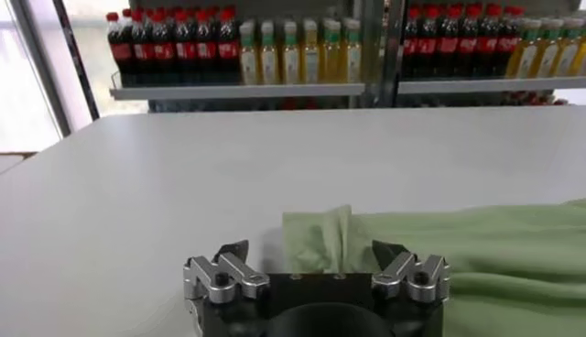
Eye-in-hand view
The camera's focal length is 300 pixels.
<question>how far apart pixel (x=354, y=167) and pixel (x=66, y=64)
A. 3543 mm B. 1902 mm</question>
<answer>B</answer>
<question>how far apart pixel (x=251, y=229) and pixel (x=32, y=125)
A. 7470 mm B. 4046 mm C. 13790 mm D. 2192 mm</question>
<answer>D</answer>
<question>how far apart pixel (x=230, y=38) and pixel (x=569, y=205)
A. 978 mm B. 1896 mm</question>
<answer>A</answer>
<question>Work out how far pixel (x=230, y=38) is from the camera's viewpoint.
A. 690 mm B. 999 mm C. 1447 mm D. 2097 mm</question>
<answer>B</answer>
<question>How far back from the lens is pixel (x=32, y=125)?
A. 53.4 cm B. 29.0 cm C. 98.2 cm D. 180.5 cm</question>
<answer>D</answer>
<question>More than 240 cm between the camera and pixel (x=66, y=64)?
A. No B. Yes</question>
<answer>A</answer>
